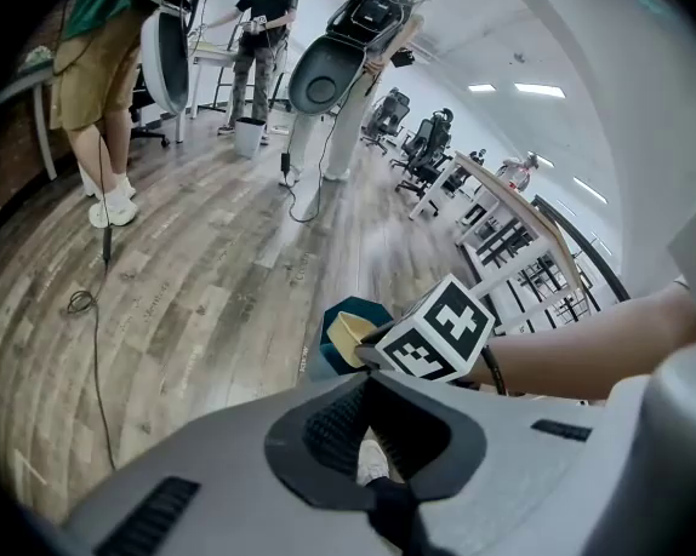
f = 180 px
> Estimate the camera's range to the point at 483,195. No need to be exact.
87 inches
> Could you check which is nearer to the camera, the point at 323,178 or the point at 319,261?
the point at 319,261
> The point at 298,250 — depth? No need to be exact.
35 inches
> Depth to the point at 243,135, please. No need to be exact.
42 inches
